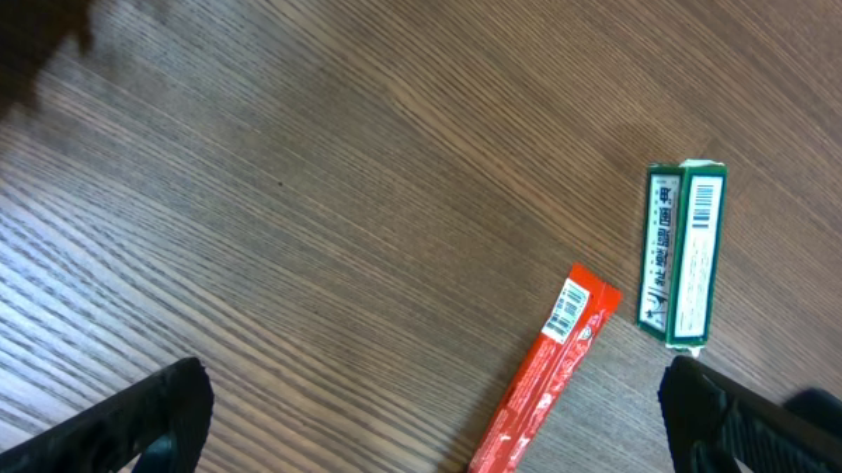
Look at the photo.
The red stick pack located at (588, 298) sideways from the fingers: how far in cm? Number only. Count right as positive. +8.2
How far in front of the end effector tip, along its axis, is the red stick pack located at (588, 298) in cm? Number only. 13.6
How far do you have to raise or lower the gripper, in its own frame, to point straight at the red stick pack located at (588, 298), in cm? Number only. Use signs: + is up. -7.6
